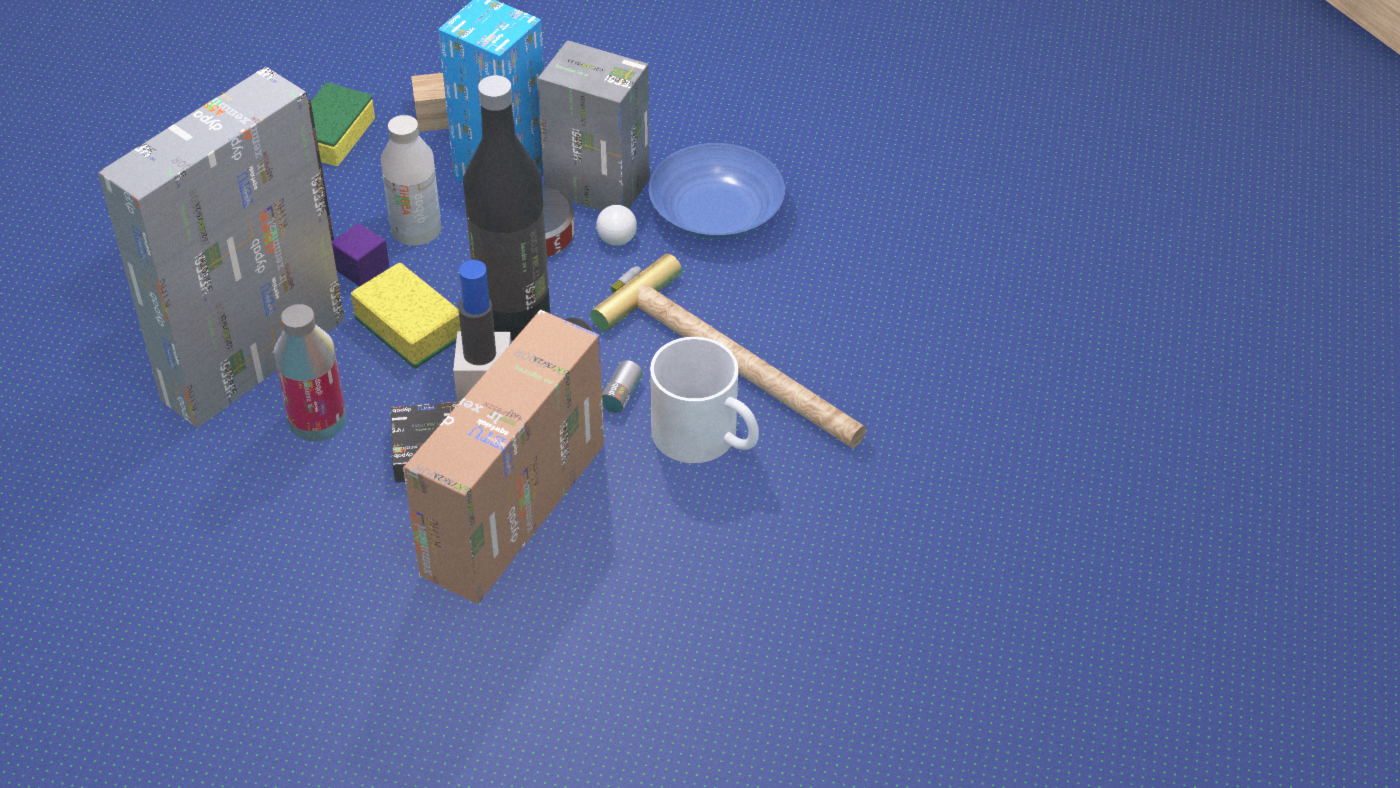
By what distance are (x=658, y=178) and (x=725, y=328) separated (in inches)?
8.31

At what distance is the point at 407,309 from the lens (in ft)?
6.857

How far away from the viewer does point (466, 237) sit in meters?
2.217

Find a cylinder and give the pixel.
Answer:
(474, 287)

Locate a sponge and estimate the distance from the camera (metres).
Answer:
(340, 120), 2.289 metres

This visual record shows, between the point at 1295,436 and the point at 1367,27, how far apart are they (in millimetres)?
649

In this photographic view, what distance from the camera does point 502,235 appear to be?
2007 millimetres

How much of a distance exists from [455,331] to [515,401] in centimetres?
27.3

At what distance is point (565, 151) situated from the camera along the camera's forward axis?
2.203 m

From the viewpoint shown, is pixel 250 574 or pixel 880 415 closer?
pixel 250 574

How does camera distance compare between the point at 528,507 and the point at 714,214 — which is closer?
the point at 528,507

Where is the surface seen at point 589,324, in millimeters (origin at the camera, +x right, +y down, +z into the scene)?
(-113, -71, 2132)

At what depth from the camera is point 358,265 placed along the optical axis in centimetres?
214.1

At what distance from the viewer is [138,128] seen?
2.331 m

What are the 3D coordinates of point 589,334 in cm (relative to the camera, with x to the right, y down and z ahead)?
(-10.1, -5.5, 190.6)

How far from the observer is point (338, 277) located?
217.5 centimetres

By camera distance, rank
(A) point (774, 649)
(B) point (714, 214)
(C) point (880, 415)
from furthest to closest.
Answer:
(B) point (714, 214)
(C) point (880, 415)
(A) point (774, 649)

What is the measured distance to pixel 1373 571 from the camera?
1.928 m

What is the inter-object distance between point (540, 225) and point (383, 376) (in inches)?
8.83
